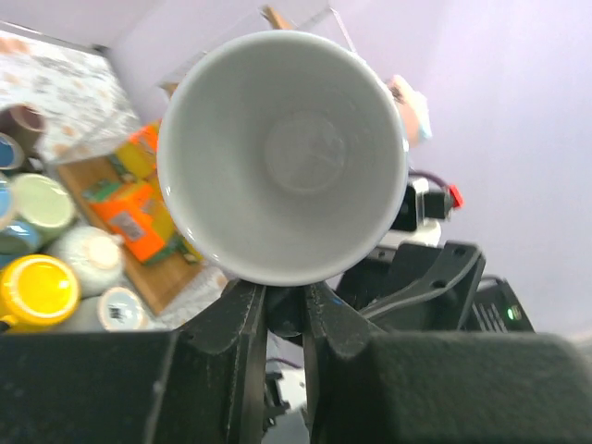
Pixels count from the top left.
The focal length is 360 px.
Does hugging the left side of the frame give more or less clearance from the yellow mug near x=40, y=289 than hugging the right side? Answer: Less
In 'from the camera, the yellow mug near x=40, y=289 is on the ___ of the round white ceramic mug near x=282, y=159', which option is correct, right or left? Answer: Left
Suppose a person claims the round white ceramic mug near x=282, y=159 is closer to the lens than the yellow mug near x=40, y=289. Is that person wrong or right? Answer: Right
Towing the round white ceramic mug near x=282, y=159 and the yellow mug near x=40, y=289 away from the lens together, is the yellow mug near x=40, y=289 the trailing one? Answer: No
